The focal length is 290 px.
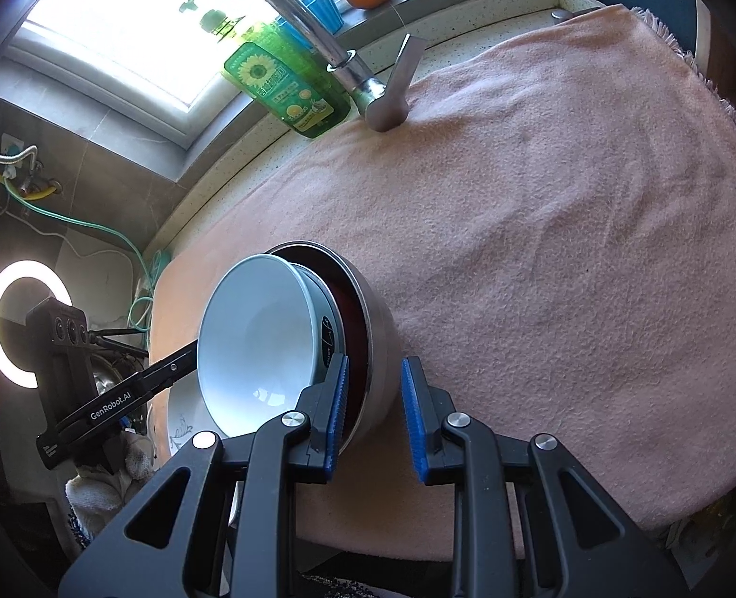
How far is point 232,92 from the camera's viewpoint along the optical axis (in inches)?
16.76

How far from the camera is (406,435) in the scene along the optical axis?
0.606 ft

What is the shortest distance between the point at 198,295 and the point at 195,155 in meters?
0.304

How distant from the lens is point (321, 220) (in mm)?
269

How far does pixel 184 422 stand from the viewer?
29.0 cm

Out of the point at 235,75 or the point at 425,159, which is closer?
the point at 425,159

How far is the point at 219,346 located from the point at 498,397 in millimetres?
180

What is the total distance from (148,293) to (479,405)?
0.742 meters

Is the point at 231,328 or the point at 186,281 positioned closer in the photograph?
the point at 231,328

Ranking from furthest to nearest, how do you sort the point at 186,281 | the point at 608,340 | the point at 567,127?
the point at 186,281 → the point at 567,127 → the point at 608,340

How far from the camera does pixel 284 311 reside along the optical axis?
161 millimetres

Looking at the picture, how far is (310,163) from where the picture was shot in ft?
1.009

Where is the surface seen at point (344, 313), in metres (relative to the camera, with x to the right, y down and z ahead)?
(-0.012, 0.007, 0.147)

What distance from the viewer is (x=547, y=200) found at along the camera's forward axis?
16.0 centimetres

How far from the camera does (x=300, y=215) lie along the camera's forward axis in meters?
0.289

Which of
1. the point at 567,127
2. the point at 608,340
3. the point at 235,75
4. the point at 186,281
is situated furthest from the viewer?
the point at 186,281

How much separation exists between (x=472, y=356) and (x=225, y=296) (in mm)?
163

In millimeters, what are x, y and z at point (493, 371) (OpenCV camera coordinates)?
(77, 45, 165)

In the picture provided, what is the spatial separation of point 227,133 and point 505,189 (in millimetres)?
470

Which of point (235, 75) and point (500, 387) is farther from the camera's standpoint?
point (235, 75)

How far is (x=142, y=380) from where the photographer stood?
13.8 cm

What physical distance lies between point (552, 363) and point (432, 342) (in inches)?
3.17

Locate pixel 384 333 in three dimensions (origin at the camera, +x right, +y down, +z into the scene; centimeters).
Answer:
(0.8, 1.7, 14.5)
